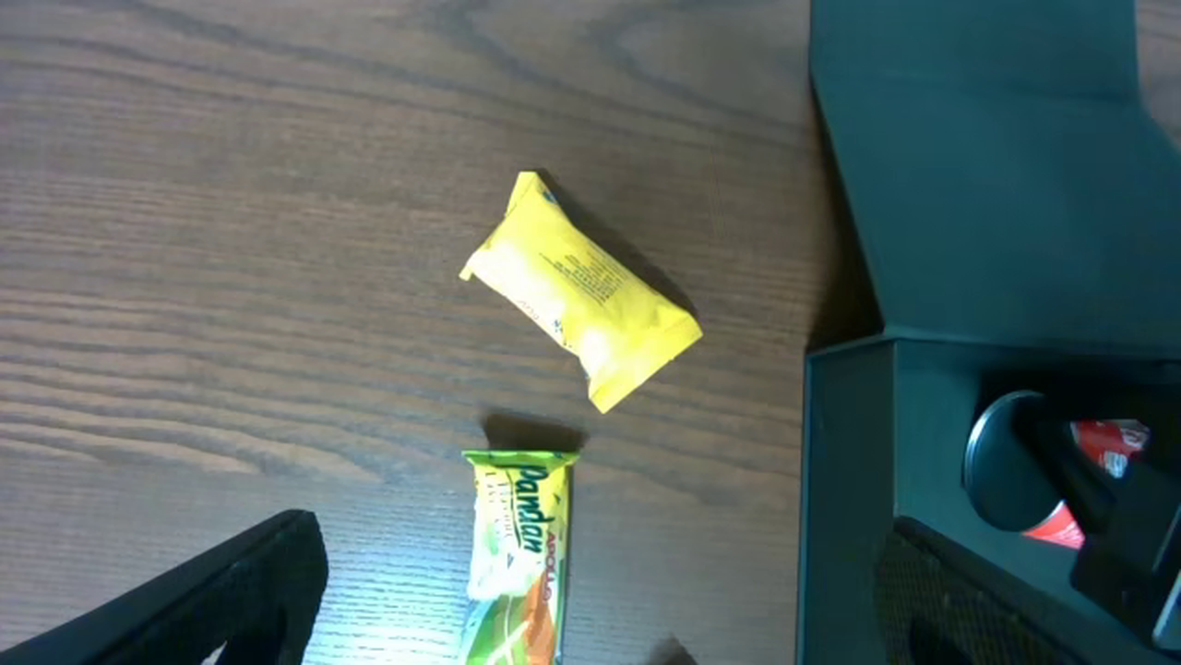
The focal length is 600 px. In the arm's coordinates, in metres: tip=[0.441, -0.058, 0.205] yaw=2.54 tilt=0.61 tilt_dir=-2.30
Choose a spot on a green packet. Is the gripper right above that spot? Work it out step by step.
Green packet: pixel (523, 479)
Spot straight below the gripper: (557, 464)
Error right in the image ≈ -0.015 m
Error up in the image ≈ -0.007 m
Image right, in the arm's axes = (cos(yaw), sin(yaw)) = (cos(2.54), sin(2.54)) = (-0.824, 0.566)
Image up, in the arm's axes = (-sin(yaw), cos(yaw)) = (-0.566, -0.824)
Move = error right × image right + error up × image up = -0.015 × (-0.824, 0.566) + (-0.007) × (-0.566, -0.824) = (0.016, -0.003) m
Target = tip + move = (0.441, -0.058) + (0.016, -0.003) = (0.457, -0.061) m
Distance to move = √(0.016² + (-0.003)²) = 0.016 m
Lined up (within 0.02 m)? 0.016 < 0.02, so yes
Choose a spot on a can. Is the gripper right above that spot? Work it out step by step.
Can: pixel (1019, 505)
Spot straight below the gripper: (557, 464)
Error right in the image ≈ 0.188 m
Error up in the image ≈ -0.013 m
Image right, in the arm's axes = (cos(yaw), sin(yaw)) = (cos(2.54), sin(2.54)) = (-0.824, 0.566)
Image up, in the arm's axes = (-sin(yaw), cos(yaw)) = (-0.566, -0.824)
Move = error right × image right + error up × image up = 0.188 × (-0.824, 0.566) + (-0.013) × (-0.566, -0.824) = (-0.148, 0.117) m
Target = tip + move = (0.441, -0.058) + (-0.148, 0.117) = (0.293, 0.059) m
Distance to move = √((-0.148)² + 0.117²) = 0.189 m
Lined up (within 0.02 m)? 0.189 ≥ 0.02, so no
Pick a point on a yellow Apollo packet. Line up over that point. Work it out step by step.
Yellow Apollo packet: pixel (617, 324)
Spot straight below the gripper: (557, 464)
Error right in the image ≈ 0.027 m
Error up in the image ≈ 0.066 m
Image right, in the arm's axes = (cos(yaw), sin(yaw)) = (cos(2.54), sin(2.54)) = (-0.824, 0.566)
Image up, in the arm's axes = (-sin(yaw), cos(yaw)) = (-0.566, -0.824)
Move = error right × image right + error up × image up = 0.027 × (-0.824, 0.566) + 0.066 × (-0.566, -0.824) = (-0.060, -0.039) m
Target = tip + move = (0.441, -0.058) + (-0.060, -0.039) = (0.381, -0.097) m
Distance to move = √((-0.060)² + (-0.039)²) = 0.072 m
Lined up before the move (within 0.02 m)? 0.072 ≥ 0.02, so no
